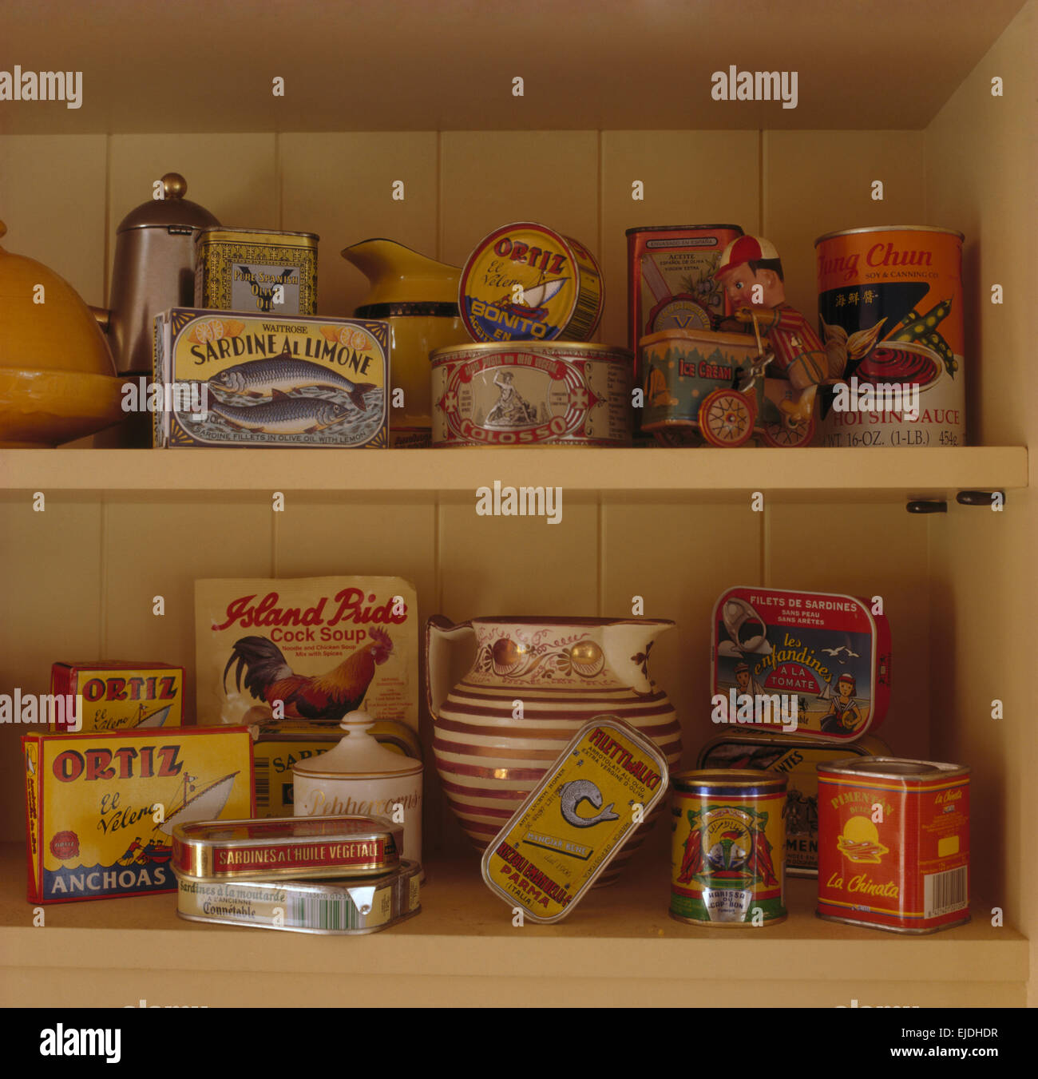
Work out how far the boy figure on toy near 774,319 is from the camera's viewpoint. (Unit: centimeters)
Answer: 84.8 cm
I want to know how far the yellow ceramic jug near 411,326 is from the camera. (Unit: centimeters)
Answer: 90.7 cm
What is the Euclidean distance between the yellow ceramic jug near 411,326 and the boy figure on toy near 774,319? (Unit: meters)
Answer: 0.190 m
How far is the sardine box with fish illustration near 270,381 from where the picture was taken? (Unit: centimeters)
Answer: 83.6 cm
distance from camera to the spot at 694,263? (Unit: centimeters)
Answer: 89.0 cm
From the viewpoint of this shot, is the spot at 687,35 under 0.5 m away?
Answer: no
